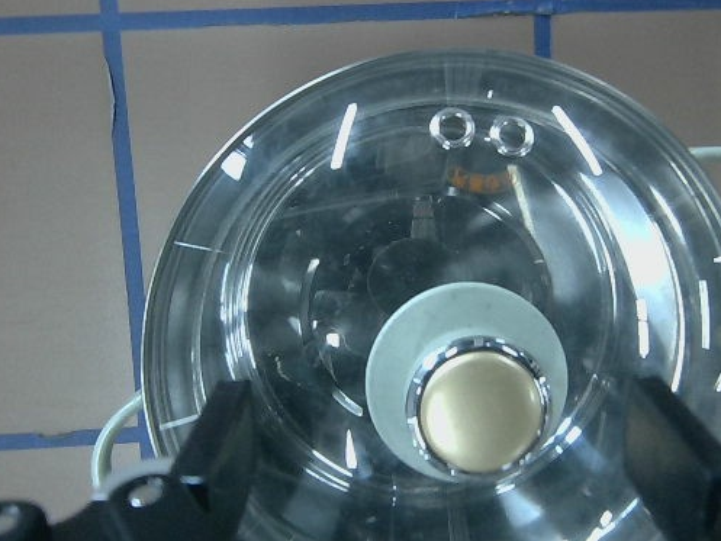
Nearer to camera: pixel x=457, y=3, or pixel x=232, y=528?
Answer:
Pixel x=232, y=528.
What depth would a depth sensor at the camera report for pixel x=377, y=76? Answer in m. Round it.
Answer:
Somewhere near 0.25 m.
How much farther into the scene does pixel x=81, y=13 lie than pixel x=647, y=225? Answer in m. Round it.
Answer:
I'd say 0.10 m.
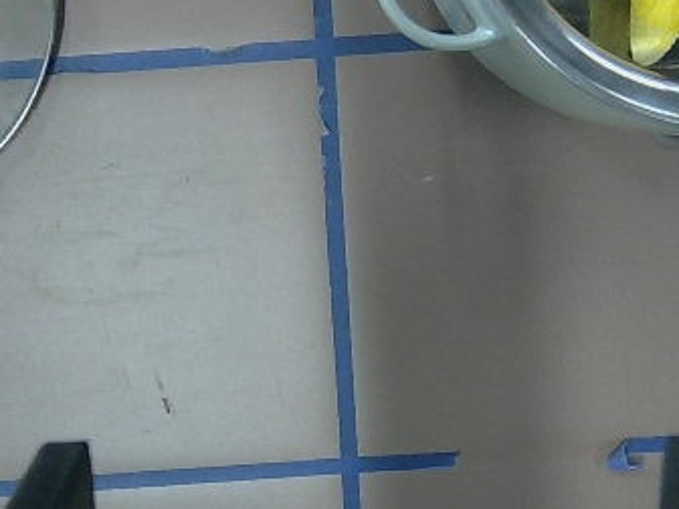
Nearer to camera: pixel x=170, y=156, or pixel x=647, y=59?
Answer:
Pixel x=647, y=59.
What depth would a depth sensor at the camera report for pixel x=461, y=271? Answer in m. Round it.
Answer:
Somewhere near 0.52 m.
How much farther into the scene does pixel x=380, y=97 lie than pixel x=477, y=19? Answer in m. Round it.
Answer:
I'd say 0.13 m.
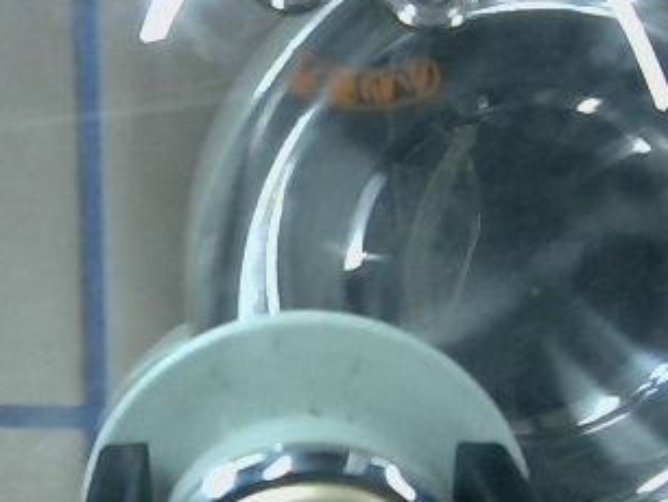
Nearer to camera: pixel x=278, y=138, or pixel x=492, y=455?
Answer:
Pixel x=492, y=455.
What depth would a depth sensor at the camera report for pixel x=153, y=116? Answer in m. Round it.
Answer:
Somewhere near 0.39 m.
